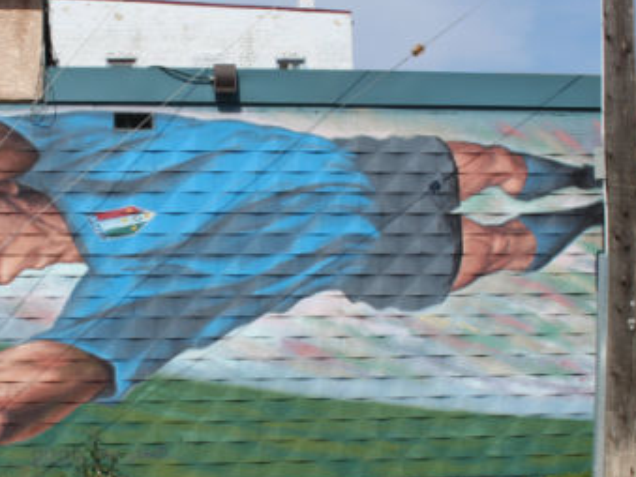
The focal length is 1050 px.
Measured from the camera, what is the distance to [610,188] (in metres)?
10.2

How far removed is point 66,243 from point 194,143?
160cm

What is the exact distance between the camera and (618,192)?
1013 cm

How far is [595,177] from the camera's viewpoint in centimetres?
1076

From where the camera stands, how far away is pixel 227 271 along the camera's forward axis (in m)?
10.5

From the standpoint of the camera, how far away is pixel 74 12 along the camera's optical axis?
3020cm

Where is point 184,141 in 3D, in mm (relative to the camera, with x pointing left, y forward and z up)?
(1333, 10494, 961)

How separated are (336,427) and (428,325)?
55.0 inches

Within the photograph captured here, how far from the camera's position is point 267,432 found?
10.4 metres

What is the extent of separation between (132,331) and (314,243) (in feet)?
6.64

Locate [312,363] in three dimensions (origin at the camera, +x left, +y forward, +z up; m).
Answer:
(0.06, 10.53, -1.25)

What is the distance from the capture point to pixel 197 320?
408 inches

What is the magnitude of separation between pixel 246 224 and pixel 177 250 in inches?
29.3

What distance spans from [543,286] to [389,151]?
213 centimetres

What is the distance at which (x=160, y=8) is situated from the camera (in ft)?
99.0

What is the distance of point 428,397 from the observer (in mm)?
10726

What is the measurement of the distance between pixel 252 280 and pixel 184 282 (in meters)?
0.67

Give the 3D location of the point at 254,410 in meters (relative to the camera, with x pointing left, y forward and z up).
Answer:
(0.64, 10.37, -1.70)
